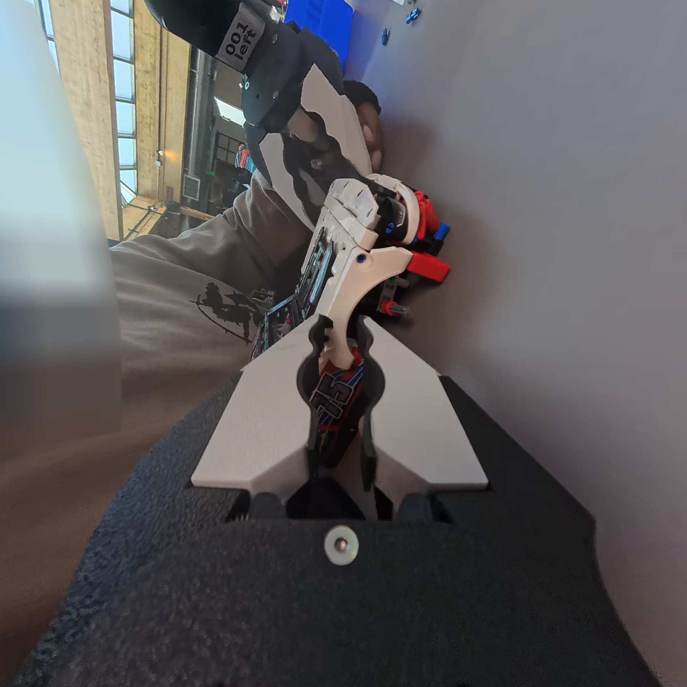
Less than 6 inches from the camera: is that where point (636, 361) is?
Options: Yes | No
Answer:
Yes
Measure the straight-line distance from point (540, 240) to point (363, 170).
Options: 11.3 inches | 5.7 inches | 8.0 inches
Answer:
5.7 inches
From the camera, how far is point (310, 413)?
Options: 3.1 inches | 0.7 inches | 6.5 inches | 1.5 inches
Answer:
3.1 inches
How much distance separates the camera from point (608, 101)?
Options: 5.2 inches | 3.6 inches
Answer:
3.6 inches
